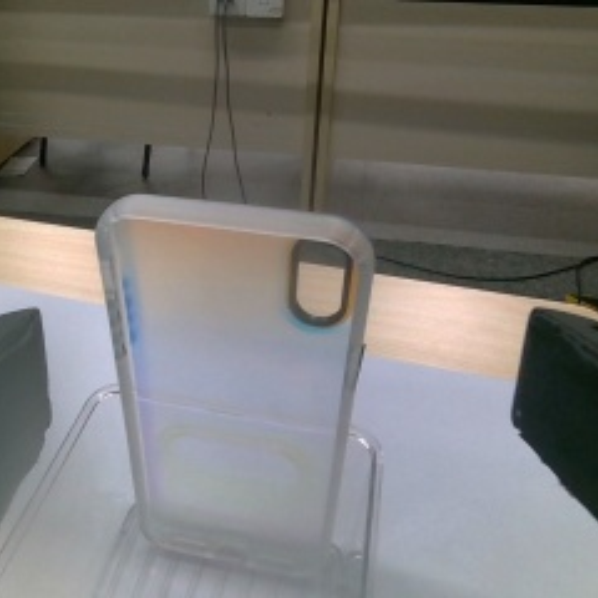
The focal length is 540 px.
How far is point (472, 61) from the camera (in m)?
1.19
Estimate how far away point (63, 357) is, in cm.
30.1
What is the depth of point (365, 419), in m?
0.27
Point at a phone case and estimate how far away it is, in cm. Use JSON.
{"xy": [240, 317], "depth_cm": 15.5}
